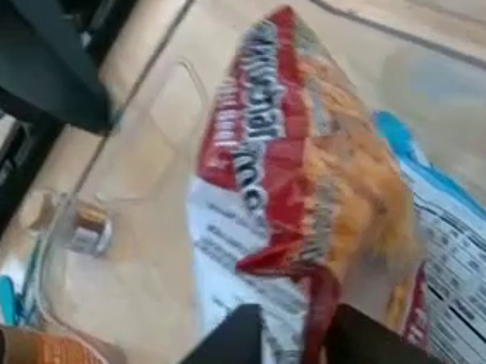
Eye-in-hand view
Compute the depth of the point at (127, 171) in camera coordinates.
0.440 meters

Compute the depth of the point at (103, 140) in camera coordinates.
0.484 meters

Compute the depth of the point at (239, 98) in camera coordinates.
0.136 meters

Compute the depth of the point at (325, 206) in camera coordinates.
0.117 meters

